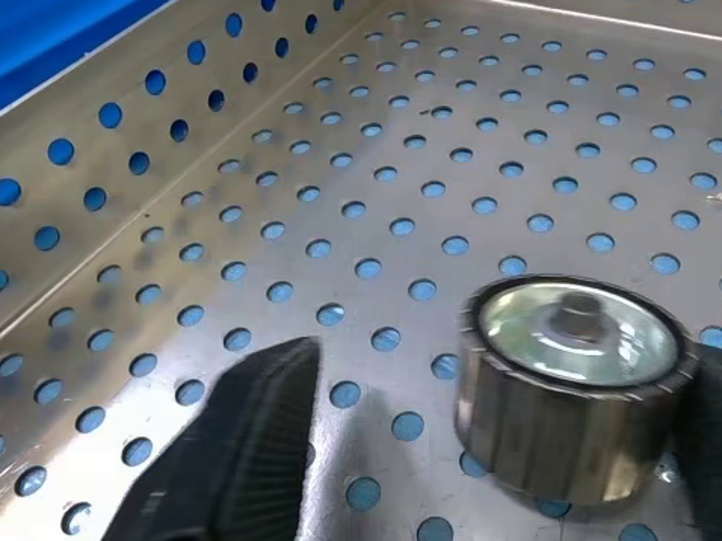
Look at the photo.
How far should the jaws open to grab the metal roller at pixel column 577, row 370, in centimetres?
~3.4cm.

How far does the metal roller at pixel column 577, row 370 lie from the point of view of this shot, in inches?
~3.6in.

